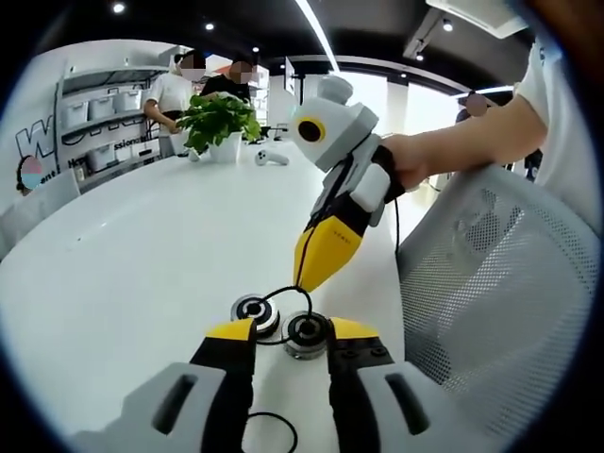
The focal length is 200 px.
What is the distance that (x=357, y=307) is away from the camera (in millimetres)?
190

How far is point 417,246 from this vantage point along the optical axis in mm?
252

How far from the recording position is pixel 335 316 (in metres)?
0.180

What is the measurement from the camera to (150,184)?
530 mm

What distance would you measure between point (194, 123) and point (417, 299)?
2.822ft

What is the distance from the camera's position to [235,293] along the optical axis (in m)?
0.196

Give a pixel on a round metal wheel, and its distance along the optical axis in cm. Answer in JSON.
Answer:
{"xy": [309, 334], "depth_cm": 14.3}

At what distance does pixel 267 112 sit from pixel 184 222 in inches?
200.35

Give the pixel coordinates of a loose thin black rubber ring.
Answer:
[265,431]

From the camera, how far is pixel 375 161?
137 millimetres

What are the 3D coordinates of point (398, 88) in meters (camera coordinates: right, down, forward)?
(2.815, -3.984, 3.991)

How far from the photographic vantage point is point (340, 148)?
0.556 ft

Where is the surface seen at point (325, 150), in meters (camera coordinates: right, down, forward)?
(0.025, -0.075, 0.176)

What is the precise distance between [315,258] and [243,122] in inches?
29.42

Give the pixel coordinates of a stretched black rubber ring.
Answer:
(280,293)

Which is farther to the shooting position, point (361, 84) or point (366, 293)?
point (361, 84)

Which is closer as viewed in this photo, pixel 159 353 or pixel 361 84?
pixel 159 353

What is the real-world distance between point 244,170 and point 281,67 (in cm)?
576.5

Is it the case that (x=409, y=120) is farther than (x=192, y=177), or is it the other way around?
(x=409, y=120)

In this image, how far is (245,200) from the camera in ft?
1.358

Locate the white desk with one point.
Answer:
(124,274)
